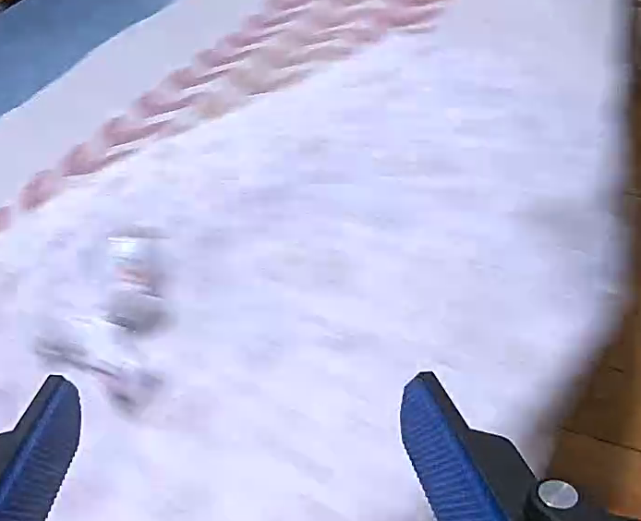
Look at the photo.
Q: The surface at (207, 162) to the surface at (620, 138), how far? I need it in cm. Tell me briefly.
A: The distance is about 44.0 centimetres.
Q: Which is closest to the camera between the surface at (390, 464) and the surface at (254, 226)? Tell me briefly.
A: It looks like the surface at (390, 464) is nearer.
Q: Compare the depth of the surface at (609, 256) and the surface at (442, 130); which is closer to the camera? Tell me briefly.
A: The surface at (609, 256) is in front.
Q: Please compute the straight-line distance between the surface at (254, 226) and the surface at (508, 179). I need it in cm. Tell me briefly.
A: approx 21.3 centimetres
